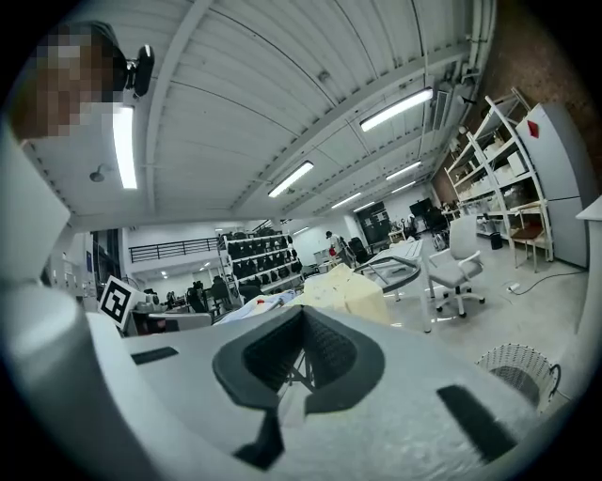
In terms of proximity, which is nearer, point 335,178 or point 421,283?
point 421,283

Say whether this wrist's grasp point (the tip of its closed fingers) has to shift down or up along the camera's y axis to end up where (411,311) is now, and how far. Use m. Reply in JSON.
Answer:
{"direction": "down", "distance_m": 0.904}

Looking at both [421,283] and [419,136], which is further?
[419,136]

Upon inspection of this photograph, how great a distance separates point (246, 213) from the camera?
3947 mm

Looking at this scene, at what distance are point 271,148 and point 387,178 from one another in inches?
149.89

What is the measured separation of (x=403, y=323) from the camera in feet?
4.117

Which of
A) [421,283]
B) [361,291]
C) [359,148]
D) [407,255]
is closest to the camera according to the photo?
[361,291]

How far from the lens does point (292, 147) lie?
2.175 m

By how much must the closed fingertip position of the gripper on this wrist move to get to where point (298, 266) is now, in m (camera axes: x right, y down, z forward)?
(-0.114, 0.915, 4.144)

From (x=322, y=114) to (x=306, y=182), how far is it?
206.2 centimetres

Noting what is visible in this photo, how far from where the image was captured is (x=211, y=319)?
180mm

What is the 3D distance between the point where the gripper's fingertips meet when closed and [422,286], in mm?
1435

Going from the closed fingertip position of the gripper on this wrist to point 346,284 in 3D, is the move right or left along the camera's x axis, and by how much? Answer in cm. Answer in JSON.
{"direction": "right", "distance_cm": 20.0}

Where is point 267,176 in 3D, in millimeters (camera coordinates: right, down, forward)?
(-690, -1159, 2623)

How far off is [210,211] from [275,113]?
2.788m

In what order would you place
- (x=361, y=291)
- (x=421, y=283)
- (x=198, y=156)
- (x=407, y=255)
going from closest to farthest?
(x=361, y=291) → (x=421, y=283) → (x=407, y=255) → (x=198, y=156)

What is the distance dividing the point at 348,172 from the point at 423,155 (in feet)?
9.806

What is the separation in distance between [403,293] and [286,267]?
286.9cm

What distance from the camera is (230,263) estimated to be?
273.1cm

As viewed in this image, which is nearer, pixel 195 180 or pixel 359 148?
pixel 195 180

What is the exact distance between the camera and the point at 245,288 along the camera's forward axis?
1.468 m

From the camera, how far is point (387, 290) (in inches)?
16.32

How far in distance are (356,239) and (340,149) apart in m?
2.614

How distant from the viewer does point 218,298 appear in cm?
306.2

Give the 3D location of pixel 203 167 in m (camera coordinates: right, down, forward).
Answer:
(-1.641, -1.115, 1.931)

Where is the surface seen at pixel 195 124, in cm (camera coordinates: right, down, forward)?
(-129.7, -133.5, 119.0)

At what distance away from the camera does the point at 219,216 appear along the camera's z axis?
335.3cm
